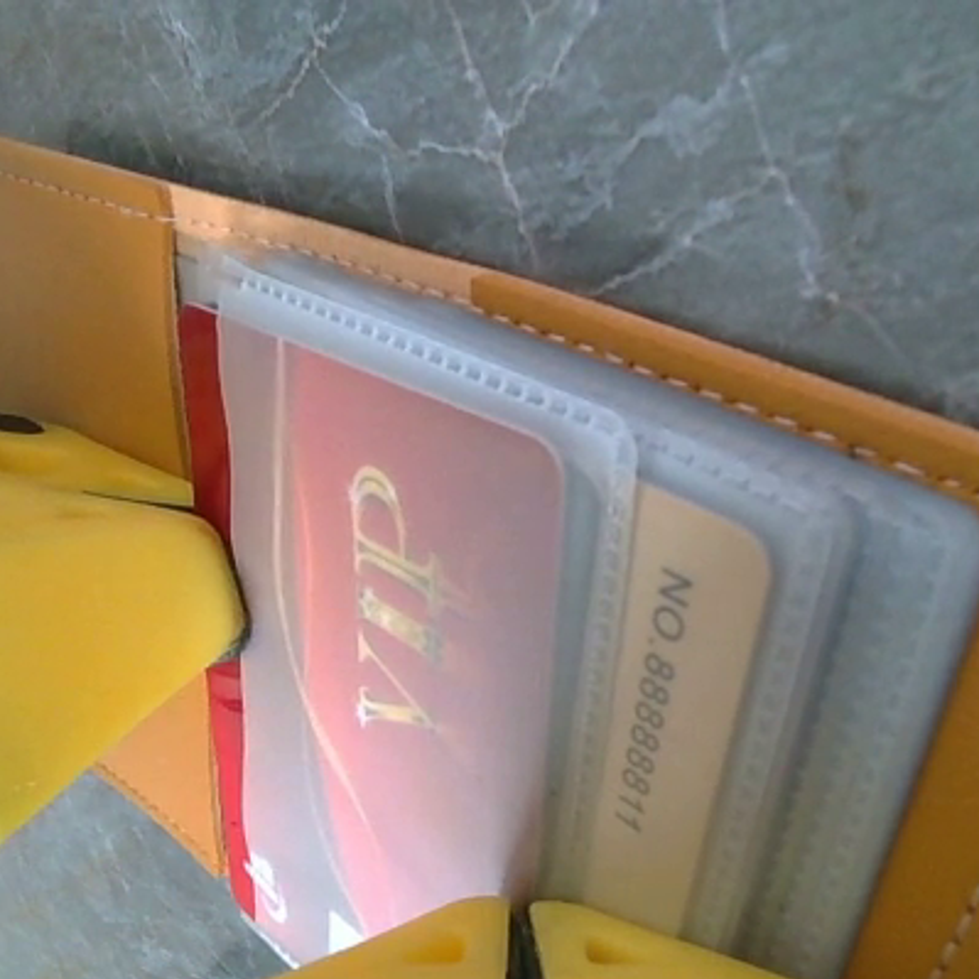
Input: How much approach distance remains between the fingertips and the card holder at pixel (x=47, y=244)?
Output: 5.3 centimeters
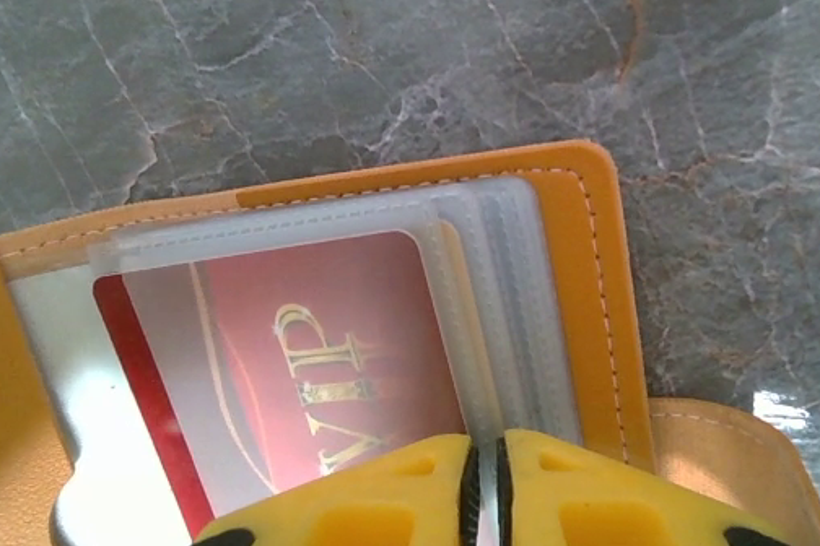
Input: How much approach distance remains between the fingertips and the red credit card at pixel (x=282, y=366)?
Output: 0.8 centimeters
